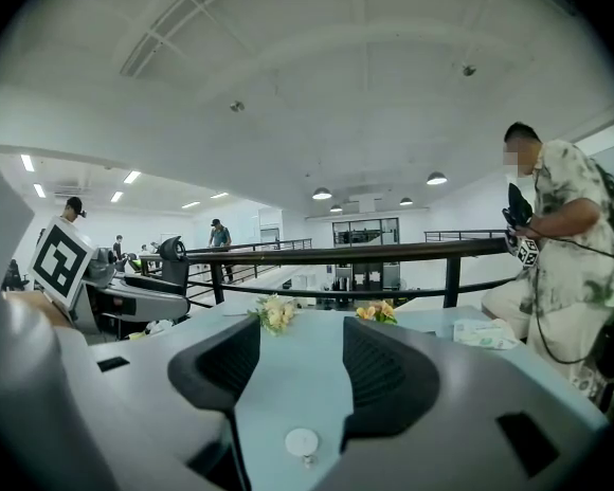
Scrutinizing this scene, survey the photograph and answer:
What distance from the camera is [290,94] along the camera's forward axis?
201.7 centimetres

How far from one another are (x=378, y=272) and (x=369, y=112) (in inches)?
231.68

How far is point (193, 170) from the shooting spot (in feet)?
7.458

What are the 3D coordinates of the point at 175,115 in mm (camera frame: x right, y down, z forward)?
(-1881, -1867, 1483)

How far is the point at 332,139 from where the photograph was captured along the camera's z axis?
10.416 feet

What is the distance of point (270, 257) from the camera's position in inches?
33.20

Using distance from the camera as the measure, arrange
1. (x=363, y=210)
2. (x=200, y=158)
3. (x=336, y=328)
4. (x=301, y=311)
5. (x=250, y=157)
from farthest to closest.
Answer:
(x=363, y=210)
(x=250, y=157)
(x=200, y=158)
(x=301, y=311)
(x=336, y=328)

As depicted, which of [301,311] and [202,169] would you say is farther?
[202,169]

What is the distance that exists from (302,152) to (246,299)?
375.1 centimetres

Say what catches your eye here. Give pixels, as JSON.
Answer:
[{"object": "tape measure", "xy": [302, 442]}]

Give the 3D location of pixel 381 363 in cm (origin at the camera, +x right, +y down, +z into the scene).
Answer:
(3.6, 5.6, 6.3)

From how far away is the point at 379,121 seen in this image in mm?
2612

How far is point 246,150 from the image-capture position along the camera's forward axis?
2.849 metres

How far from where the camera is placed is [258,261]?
2.861 ft

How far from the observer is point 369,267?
6.743 meters

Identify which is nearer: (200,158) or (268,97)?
(268,97)

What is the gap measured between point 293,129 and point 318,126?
1.635 ft

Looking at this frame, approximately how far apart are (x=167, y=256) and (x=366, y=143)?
4225 mm
